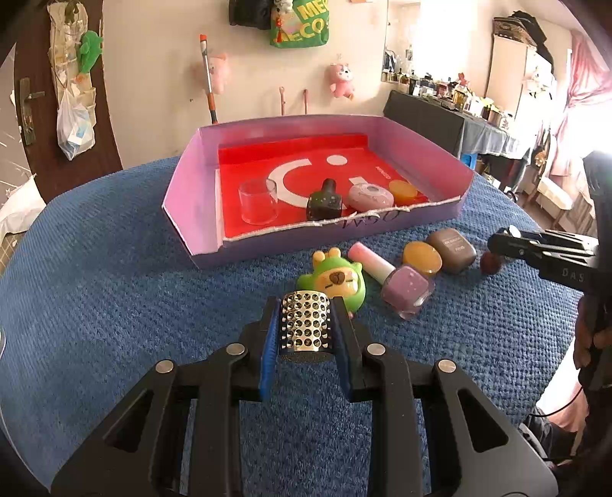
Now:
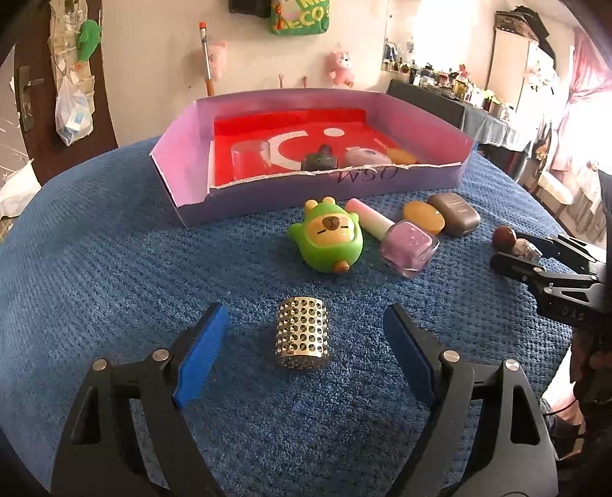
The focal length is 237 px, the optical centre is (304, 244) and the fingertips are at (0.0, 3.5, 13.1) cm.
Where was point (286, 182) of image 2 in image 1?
[294, 233]
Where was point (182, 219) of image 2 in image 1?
[195, 263]
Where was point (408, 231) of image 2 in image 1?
[407, 276]
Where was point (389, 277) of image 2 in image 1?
[388, 320]
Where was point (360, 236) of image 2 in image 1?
[363, 285]
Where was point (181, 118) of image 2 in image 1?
[186, 152]
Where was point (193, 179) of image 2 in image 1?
[203, 219]
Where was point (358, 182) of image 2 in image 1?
[362, 226]
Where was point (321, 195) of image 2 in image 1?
[327, 239]
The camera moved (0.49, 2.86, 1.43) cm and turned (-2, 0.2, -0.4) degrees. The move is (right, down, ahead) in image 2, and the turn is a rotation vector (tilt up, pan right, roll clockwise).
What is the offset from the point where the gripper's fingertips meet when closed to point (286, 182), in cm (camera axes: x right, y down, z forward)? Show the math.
Same point in image 1: (294, 233)
Lens distortion: small
Corrected for the turn = (294, 233) rotated by (2, -0.2, 0.4) degrees = (293, 225)
Disparity in y = 225 - 182 = 43 px
Pixels from centre = 225 - 244 = -19 px
Depth = (focal length * move down - pixels from centre * move ahead) / disparity = (237 * 2.86 - (-19) * 1.43) / 43 = (677.82 - (-27.17)) / 43 = 704.99 / 43 = 16.4 cm
Right of the camera = (x - centre x) * depth / focal length = (286 - 304) * 16.4 / 237 = -1.2 cm
Down from the camera = (y - centre y) * depth / focal length = (182 - 244) * 16.4 / 237 = -4.3 cm
Offset = (right, down, depth) - fingertips = (-1.2, -4.3, 16.4) - (0.0, 3.5, 13.1) = (-1.2, -7.8, 3.3) cm
Between the fingers? no
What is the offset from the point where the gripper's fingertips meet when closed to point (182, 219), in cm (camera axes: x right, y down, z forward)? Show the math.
Same point in image 1: (195, 263)
Lens distortion: too large to triangulate
Estimated depth ≈ 16.5 cm
Right of the camera ≈ -9.4 cm
Down from the camera ≈ -1.9 cm
Offset = (right, down, depth) - fingertips = (-9.4, -1.9, 16.5) - (0.0, 3.5, 13.1) = (-9.4, -5.4, 3.4) cm
Between the fingers? no
